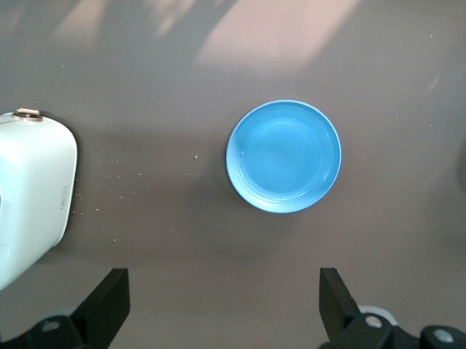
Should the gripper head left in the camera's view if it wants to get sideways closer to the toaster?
yes
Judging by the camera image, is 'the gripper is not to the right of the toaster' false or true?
false
